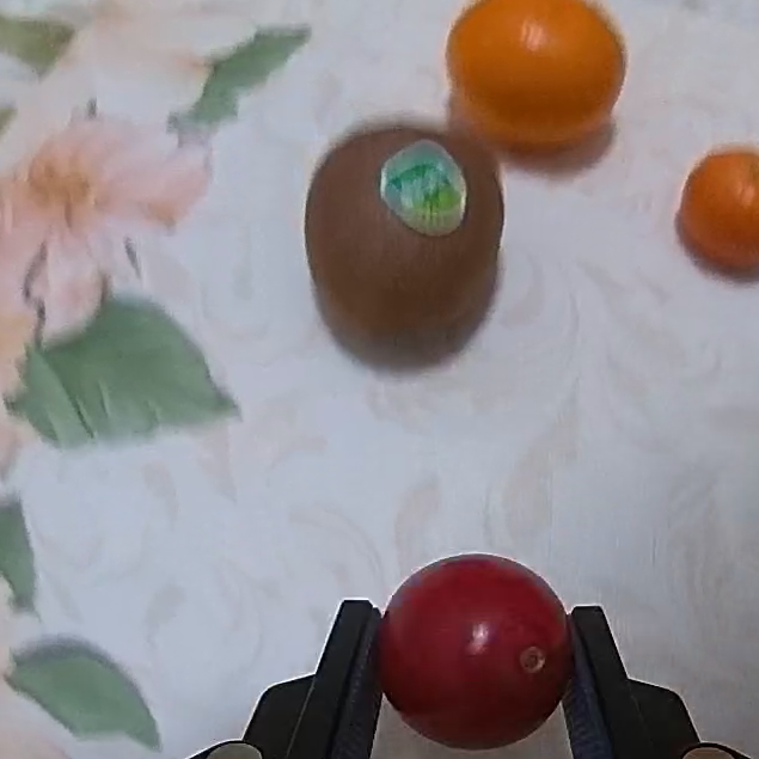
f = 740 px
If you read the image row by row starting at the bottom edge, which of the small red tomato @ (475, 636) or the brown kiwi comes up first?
the small red tomato
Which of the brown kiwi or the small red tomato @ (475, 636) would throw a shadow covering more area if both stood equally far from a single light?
the brown kiwi
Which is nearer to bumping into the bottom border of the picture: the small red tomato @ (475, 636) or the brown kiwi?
the small red tomato
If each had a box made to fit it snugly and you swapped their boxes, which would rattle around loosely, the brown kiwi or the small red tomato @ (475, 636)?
the small red tomato
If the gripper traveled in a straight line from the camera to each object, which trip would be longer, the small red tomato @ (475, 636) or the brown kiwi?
the brown kiwi
